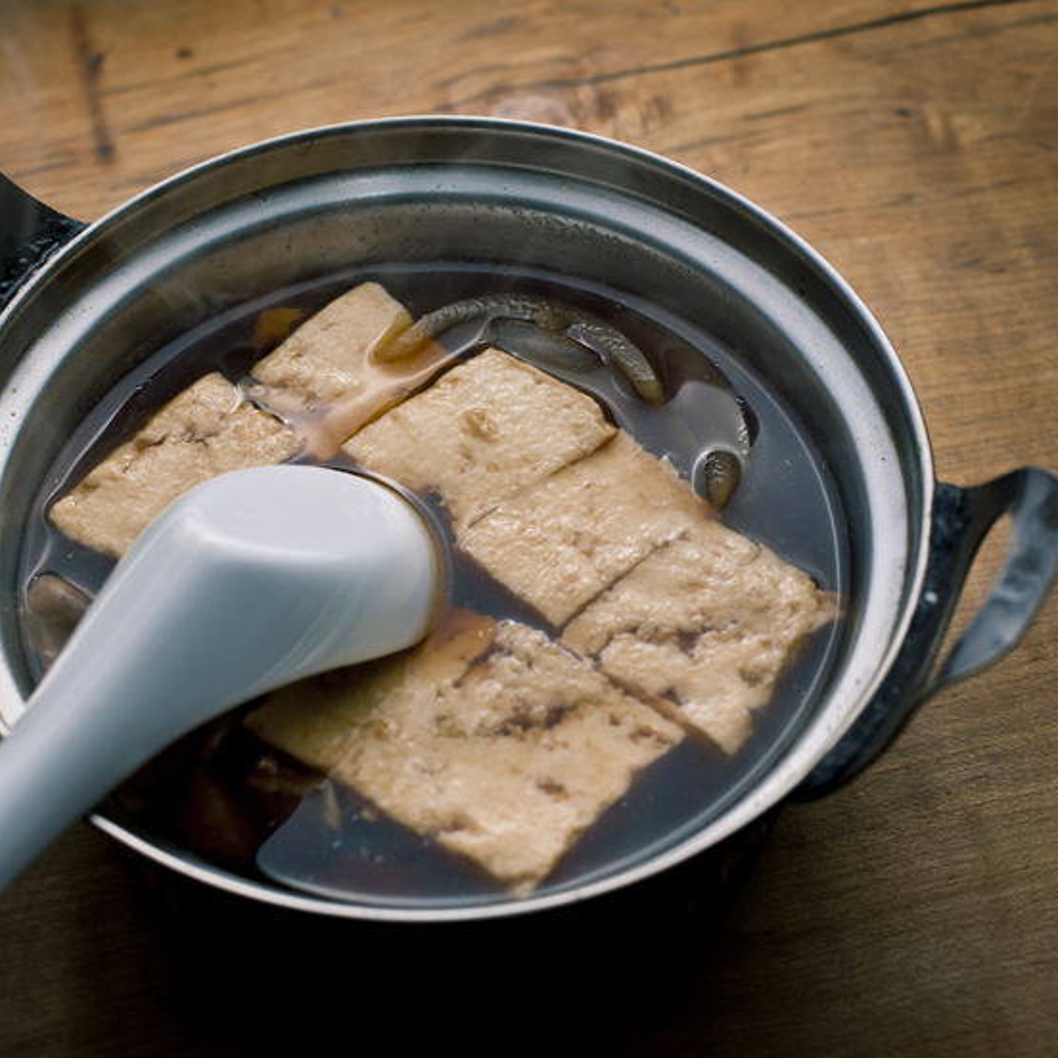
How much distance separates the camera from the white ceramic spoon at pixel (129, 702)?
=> I'd estimate 22.3 cm.
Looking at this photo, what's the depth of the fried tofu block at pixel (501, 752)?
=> It's roughly 25.8 cm from the lens.
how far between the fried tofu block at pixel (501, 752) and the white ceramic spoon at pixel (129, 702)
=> They're about 7.0 cm apart.
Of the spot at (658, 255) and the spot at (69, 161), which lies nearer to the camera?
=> The spot at (658, 255) is the nearer one.
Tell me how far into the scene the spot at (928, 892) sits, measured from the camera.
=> Somewhere near 27.6 cm.
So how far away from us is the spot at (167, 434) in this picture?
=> Looks like 29.3 cm.
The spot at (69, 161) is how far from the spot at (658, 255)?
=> They're about 16.2 cm apart.
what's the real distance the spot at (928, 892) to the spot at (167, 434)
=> I'd say 17.4 cm.
